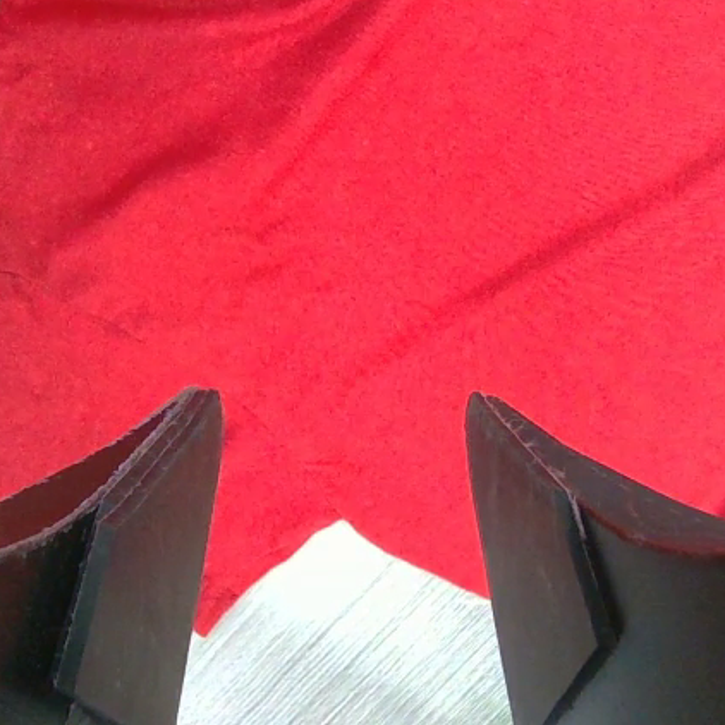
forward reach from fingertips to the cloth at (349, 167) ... 15.2 cm
